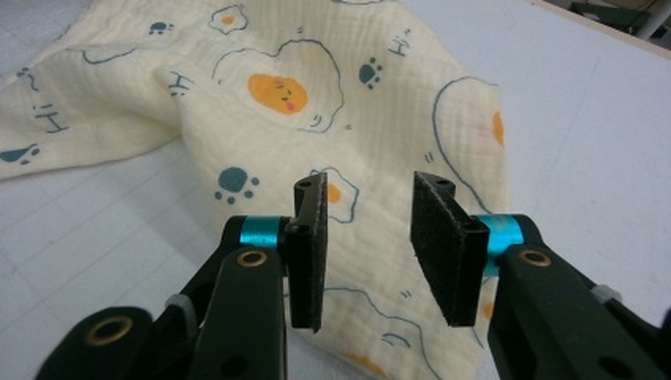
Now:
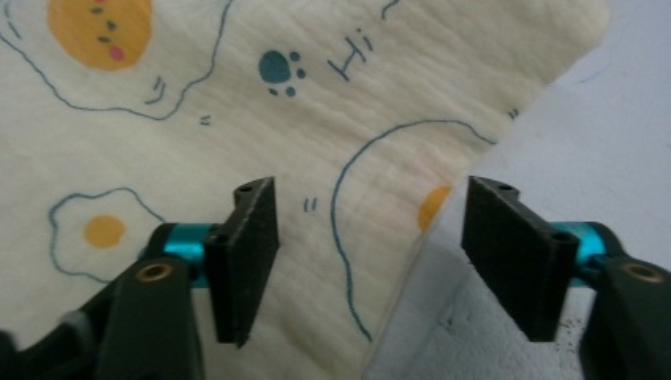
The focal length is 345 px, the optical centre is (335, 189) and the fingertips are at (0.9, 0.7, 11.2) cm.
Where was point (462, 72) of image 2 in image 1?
[350, 85]
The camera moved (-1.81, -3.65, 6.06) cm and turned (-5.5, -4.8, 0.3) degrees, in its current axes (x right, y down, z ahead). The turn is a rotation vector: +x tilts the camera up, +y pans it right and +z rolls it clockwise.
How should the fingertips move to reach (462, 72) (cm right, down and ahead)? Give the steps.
In image 1: (350, 85)
Lens distortion: small
Corrected for the turn = (350, 85) rotated by (5.5, 4.8, -0.3) degrees = (380, 47)
Parallax in x = 380 - 462 = -82 px
Pixels from centre = 380 - 335 = 45 px
Depth = (focal length · move right - pixels from centre · move ahead) / parallax = (345 · (-1.81) - 45 · 6.06) / (-82) = (-624.45 - 272.7) / (-82) = -897.15 / (-82) = 10.9 cm
Right of the camera = (x - centre x) · depth / focal length = (462 - 335) · 10.9 / 345 = 4.0 cm
Down from the camera = (y - centre y) · depth / focal length = (72 - 189) · 10.9 / 345 = -3.7 cm
Offset = (right, down, depth) - fingertips = (4.0, -3.7, 10.9) - (0.9, 0.7, 11.2) = (3.1, -4.4, -0.3) cm
Would the fingertips close on that exact spot? no
